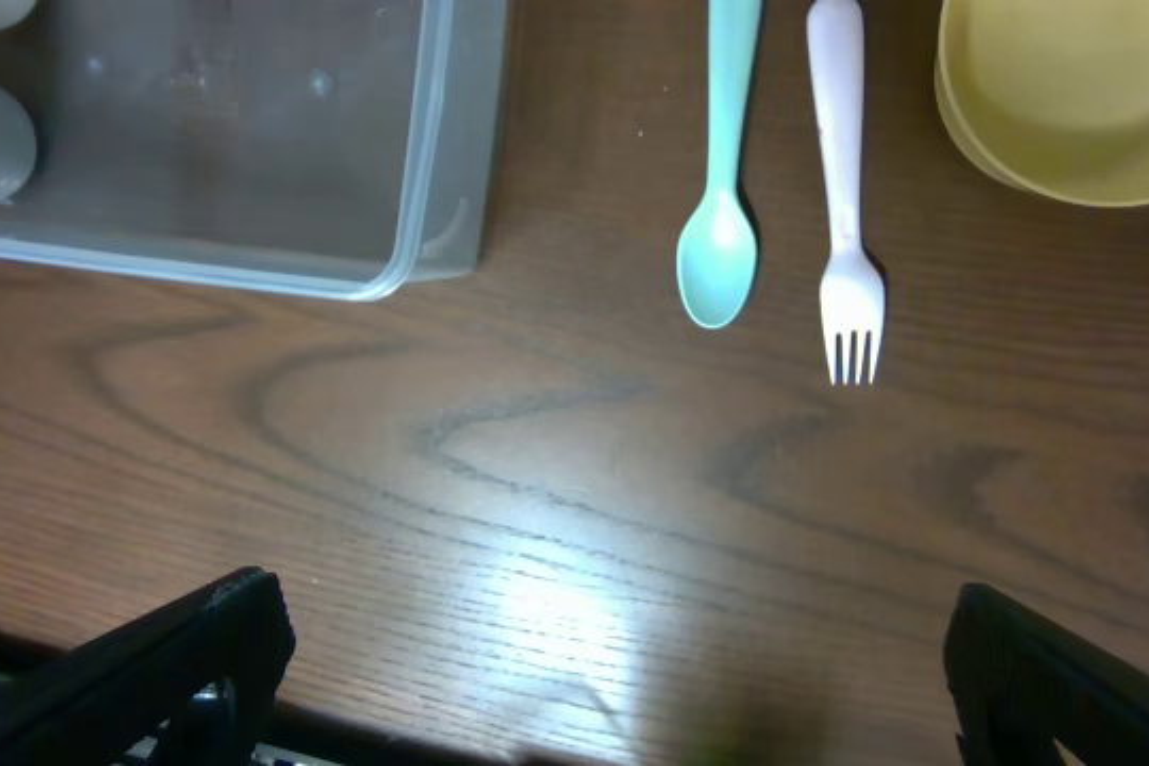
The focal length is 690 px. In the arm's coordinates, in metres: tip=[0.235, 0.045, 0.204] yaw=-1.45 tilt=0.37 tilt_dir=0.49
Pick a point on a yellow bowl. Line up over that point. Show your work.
Yellow bowl: at (1111, 98)
Spot straight below the gripper: (677, 418)
Gap right in the image ≈ 0.168 m
Gap up in the image ≈ 0.131 m
Image right, in the arm's axes = (cos(yaw), sin(yaw)) = (cos(-1.45), sin(-1.45)) = (0.121, -0.993)
Image up, in the arm's axes = (-sin(yaw), cos(yaw)) = (0.993, 0.121)
Move = gap right × image right + gap up × image up = 0.168 × (0.121, -0.993) + 0.131 × (0.993, 0.121) = (0.150, -0.151) m
Target = tip + move = (0.235, 0.045) + (0.150, -0.151) = (0.385, -0.106) m
Distance to move = √(0.150² + (-0.151)²) = 0.213 m
Lined up before moving (within 0.02 m)? 0.213 ≥ 0.02, so no
